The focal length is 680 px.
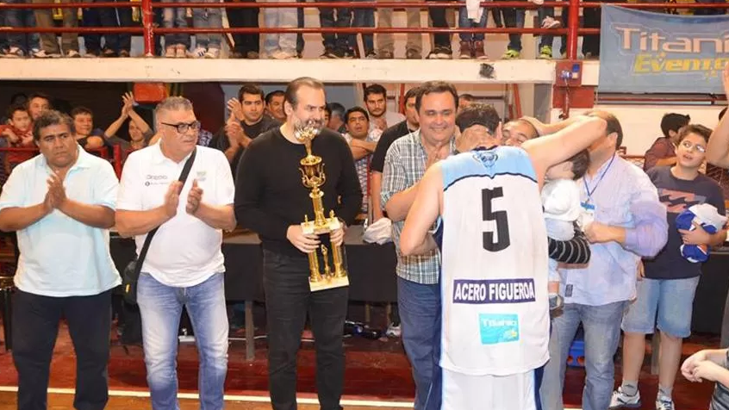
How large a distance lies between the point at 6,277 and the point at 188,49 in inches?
149

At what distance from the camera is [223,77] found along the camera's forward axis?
8230mm

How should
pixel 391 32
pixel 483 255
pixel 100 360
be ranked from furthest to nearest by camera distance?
pixel 391 32
pixel 100 360
pixel 483 255

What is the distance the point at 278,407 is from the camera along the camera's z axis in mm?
3881

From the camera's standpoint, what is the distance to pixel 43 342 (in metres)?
4.17

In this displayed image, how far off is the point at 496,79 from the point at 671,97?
7.97 feet

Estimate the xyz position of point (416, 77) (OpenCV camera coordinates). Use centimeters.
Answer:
(62, -151, 807)

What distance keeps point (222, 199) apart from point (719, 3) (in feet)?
20.6

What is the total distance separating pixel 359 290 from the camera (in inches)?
220

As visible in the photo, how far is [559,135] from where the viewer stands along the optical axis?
8.99ft

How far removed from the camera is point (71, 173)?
4070mm

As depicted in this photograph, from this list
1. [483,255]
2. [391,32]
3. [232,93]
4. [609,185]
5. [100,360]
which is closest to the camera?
[483,255]

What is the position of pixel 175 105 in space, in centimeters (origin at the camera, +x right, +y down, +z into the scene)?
(-102, -54, 368)

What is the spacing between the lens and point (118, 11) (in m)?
9.57

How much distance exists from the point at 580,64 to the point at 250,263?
14.7 ft

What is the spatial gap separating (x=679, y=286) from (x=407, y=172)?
211 centimetres

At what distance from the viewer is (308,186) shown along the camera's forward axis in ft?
11.7

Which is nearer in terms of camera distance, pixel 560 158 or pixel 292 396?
pixel 560 158

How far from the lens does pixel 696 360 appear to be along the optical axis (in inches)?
111

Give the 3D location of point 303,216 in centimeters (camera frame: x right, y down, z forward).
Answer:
(-33, 6, 372)

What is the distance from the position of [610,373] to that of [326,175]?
186 centimetres

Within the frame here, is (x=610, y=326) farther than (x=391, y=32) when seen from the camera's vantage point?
No

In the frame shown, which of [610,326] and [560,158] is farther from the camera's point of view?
[610,326]
